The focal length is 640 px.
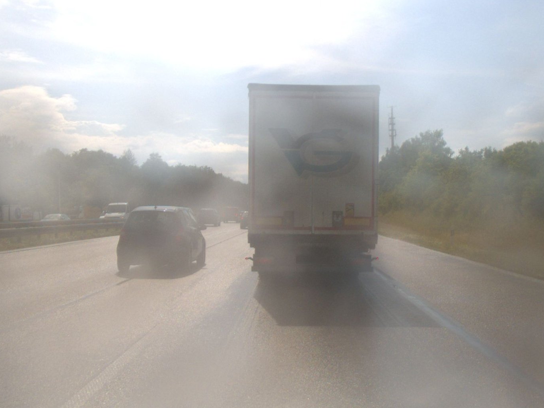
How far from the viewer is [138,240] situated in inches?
602

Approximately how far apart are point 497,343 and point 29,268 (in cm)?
1265

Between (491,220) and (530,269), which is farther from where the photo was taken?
(491,220)

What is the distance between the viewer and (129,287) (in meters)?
12.8

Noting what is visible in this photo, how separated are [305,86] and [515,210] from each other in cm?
3047

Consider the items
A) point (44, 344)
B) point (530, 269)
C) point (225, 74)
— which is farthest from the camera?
point (530, 269)

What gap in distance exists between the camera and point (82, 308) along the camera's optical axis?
392 inches

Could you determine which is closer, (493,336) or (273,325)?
(493,336)

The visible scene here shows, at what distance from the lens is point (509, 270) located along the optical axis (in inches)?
659

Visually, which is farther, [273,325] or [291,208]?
[291,208]

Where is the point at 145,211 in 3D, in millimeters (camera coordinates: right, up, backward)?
(-2956, -164, -15270)

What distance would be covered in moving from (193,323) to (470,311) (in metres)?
4.20

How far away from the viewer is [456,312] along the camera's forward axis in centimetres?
973

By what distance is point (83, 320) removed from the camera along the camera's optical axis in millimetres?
8931

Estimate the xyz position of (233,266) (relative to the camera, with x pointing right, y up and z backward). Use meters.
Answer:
(-0.74, -1.14, -12.36)

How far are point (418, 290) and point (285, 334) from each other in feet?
16.5

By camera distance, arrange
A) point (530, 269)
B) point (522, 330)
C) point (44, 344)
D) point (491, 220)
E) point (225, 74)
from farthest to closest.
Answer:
point (491, 220)
point (530, 269)
point (225, 74)
point (522, 330)
point (44, 344)

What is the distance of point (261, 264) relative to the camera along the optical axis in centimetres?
1251

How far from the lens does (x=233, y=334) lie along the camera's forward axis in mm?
7960

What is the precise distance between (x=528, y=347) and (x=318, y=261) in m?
5.85

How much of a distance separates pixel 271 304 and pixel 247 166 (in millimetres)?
3042

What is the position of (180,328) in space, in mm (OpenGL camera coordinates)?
(-1172, -1516, -8292)

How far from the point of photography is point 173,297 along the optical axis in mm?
11230
